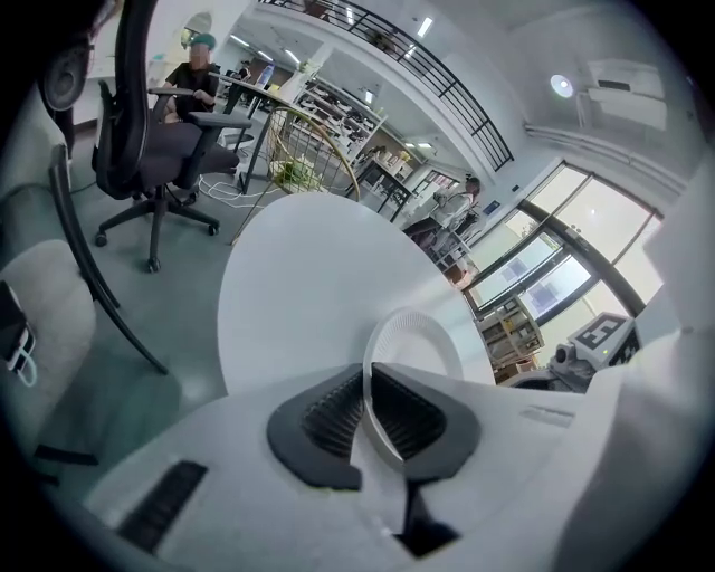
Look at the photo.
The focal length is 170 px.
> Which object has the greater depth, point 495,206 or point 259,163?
Point 495,206
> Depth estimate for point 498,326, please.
About 1.57 m
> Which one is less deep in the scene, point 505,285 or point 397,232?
Point 397,232
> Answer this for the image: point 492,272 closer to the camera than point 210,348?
No
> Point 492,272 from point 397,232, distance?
About 3.85 m
